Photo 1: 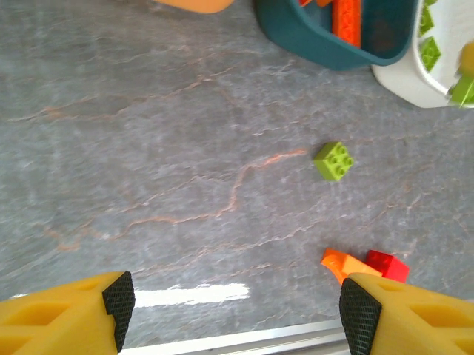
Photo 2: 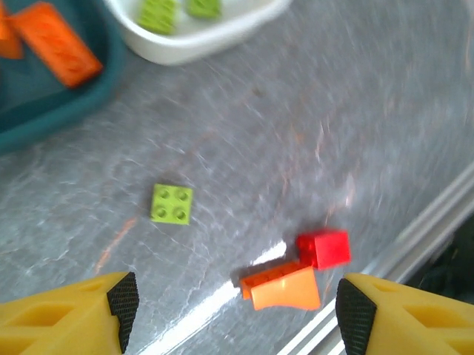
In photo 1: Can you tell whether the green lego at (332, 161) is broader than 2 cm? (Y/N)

Y

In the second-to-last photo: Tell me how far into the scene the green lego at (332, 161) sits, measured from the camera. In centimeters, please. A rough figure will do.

31 cm

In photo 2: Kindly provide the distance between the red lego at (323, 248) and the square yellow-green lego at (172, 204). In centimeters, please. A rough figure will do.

15 cm

